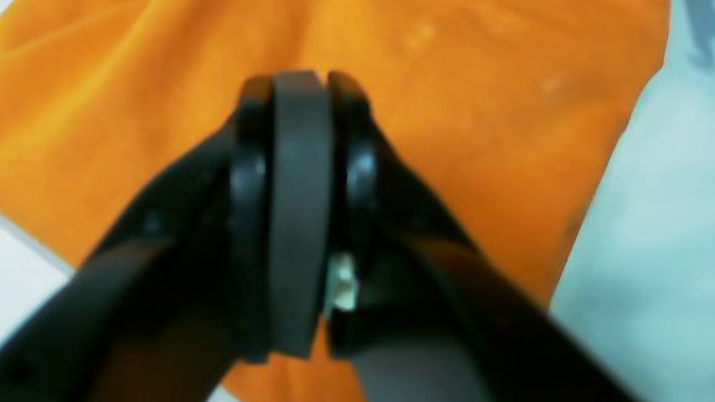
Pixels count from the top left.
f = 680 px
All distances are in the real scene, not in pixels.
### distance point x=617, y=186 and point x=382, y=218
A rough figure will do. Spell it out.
One hundred seventy millimetres.

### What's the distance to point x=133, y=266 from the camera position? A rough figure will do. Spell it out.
Seventy-six millimetres.

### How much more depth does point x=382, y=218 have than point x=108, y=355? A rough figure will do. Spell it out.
Twenty-four millimetres.

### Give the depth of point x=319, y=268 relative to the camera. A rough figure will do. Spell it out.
Ninety-seven millimetres.

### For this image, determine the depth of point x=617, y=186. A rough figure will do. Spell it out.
Two hundred thirty-seven millimetres.

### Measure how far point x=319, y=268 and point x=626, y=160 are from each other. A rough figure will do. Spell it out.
One hundred seventy-six millimetres.

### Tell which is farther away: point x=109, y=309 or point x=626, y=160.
Point x=626, y=160.

